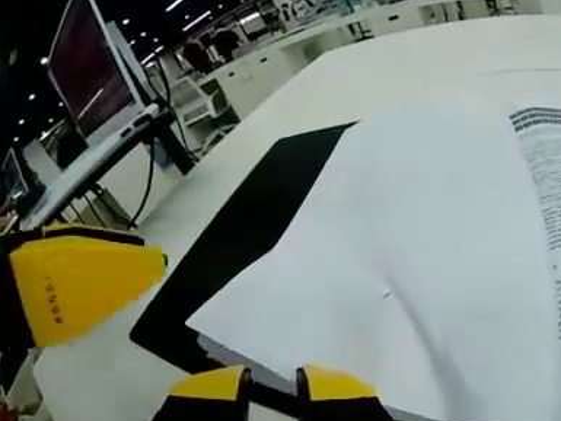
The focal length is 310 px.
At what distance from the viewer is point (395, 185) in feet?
0.733

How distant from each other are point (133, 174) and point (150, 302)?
6.054 ft

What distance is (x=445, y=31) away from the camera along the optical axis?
0.628 meters

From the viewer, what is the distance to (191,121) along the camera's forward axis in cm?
309.8

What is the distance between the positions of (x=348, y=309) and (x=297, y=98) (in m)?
0.515

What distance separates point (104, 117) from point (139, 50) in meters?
5.487

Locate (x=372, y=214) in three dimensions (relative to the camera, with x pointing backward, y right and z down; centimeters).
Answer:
(-21.1, 6.5, 0.2)

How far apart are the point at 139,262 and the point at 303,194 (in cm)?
21.3

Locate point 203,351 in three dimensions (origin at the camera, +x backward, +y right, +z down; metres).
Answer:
(-0.184, -0.051, 0.093)

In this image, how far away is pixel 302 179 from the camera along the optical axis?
1.004ft

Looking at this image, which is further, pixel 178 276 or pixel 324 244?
pixel 178 276

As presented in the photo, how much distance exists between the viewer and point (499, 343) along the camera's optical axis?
3.87 inches

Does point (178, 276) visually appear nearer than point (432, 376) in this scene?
No

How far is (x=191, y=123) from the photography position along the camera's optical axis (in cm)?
311.6

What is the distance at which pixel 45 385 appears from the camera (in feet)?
0.742

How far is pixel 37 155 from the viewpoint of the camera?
437.7cm

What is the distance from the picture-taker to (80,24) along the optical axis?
33.1 centimetres

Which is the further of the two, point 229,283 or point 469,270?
point 229,283

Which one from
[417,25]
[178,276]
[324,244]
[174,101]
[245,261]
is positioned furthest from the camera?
[174,101]

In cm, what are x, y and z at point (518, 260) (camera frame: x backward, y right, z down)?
(-12.2, 12.2, 2.2)

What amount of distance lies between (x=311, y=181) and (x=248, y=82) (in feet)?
8.419

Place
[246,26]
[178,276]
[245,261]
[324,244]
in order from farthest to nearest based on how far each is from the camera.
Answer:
[246,26]
[178,276]
[245,261]
[324,244]

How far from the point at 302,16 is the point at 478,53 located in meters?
5.751
